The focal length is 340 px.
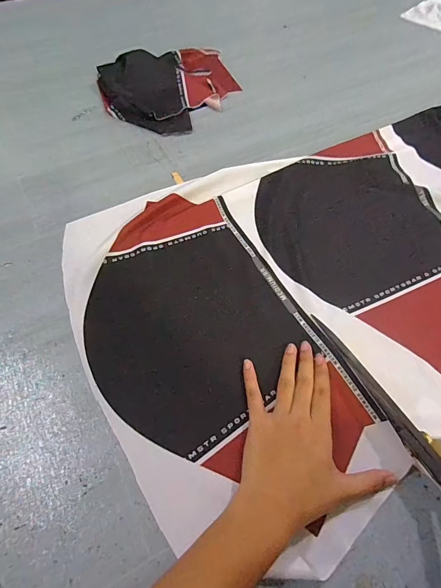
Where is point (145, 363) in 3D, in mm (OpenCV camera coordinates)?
(-79, 74, 357)

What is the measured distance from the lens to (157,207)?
1.469 ft

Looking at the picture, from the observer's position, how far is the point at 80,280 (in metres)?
0.395

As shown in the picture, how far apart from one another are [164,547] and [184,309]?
0.222 metres

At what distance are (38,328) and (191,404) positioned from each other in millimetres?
186

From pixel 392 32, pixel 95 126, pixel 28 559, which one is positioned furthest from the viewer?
pixel 392 32

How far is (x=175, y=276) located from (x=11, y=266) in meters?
0.197

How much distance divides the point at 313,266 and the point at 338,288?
4.2cm

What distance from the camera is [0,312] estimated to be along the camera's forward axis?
0.374 metres

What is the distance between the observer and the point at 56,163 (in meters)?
0.495

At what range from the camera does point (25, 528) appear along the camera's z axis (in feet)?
0.909

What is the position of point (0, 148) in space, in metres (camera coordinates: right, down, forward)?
(-0.329, -0.217, 0.507)

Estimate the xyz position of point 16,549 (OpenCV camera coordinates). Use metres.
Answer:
(-0.162, 0.203, 0.270)

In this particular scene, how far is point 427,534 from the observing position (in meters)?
0.284

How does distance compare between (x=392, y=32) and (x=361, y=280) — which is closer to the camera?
(x=361, y=280)

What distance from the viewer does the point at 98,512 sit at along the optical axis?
0.935 feet

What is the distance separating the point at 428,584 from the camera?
267 millimetres

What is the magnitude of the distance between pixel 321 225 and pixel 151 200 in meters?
0.234

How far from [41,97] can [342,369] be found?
25.69 inches

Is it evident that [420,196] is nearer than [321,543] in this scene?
No

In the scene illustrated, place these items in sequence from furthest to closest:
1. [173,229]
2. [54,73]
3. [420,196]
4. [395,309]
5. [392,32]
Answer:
[392,32]
[54,73]
[420,196]
[173,229]
[395,309]

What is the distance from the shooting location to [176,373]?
0.354 meters
